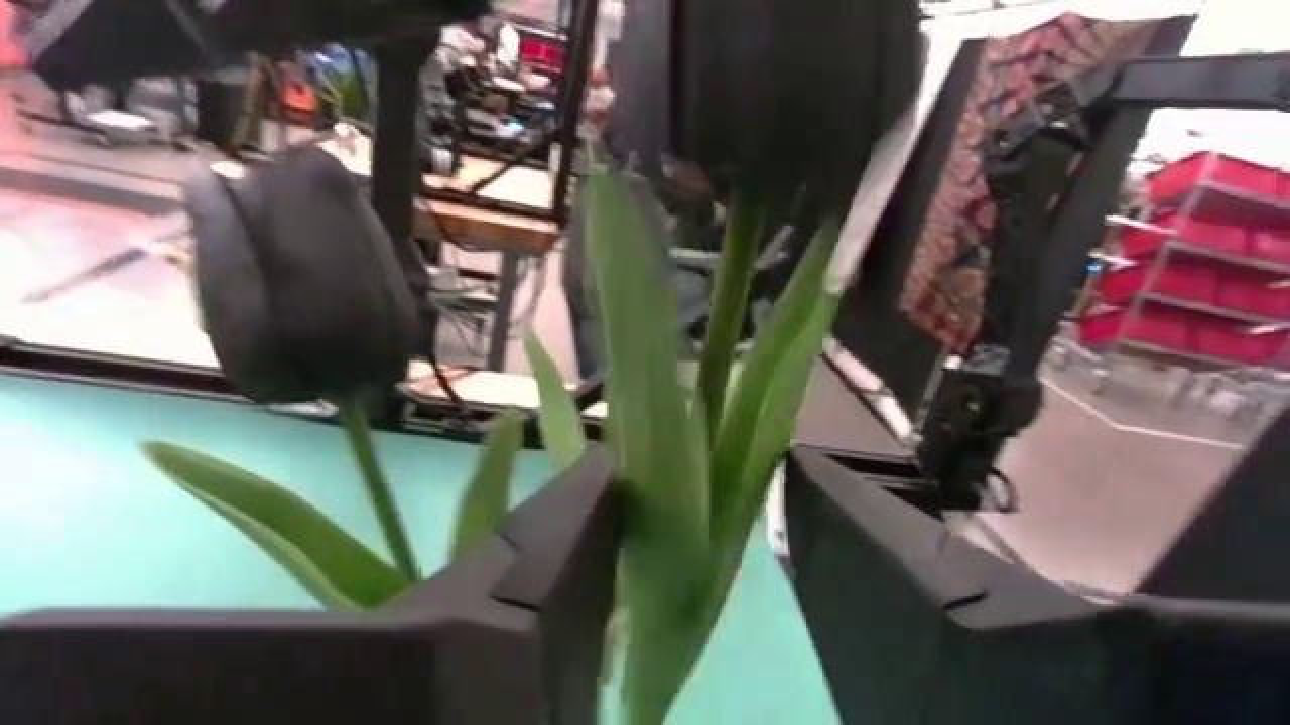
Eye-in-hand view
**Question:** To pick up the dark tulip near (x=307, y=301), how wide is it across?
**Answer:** Approximately 3.2 centimetres

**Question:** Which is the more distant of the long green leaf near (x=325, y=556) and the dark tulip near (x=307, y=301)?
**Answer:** The long green leaf

